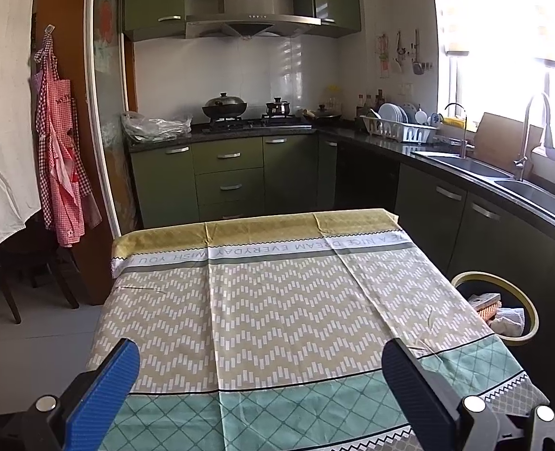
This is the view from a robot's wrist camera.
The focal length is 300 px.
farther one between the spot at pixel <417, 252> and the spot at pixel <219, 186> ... the spot at pixel <219, 186>
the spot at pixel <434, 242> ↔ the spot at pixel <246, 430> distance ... 1084 millimetres
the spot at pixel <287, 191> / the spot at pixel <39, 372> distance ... 1948 millimetres
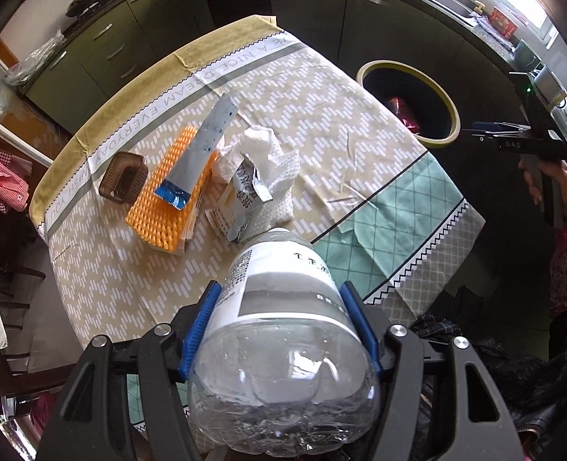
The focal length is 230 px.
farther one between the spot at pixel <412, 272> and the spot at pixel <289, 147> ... the spot at pixel <289, 147>
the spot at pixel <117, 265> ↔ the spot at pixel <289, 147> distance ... 272 millimetres
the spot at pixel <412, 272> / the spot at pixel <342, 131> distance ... 193 millimetres
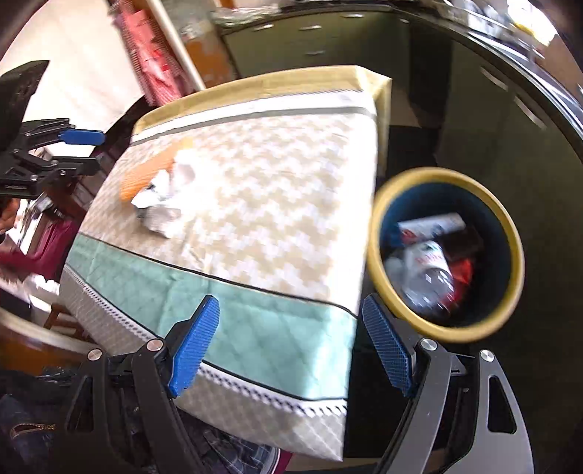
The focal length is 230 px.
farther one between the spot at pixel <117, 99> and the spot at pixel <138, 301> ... the spot at pixel <117, 99>
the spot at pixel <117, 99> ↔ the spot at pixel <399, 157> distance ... 1621 millimetres
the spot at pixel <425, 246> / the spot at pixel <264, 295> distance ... 231 millimetres
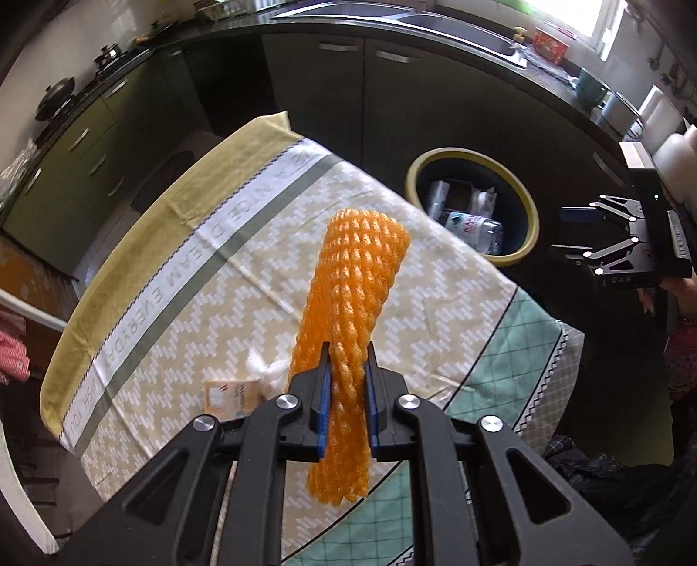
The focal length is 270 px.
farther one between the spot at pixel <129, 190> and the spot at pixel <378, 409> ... the spot at pixel <129, 190>
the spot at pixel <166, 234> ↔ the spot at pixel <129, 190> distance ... 1532 millimetres
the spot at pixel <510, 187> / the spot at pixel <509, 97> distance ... 272 millimetres
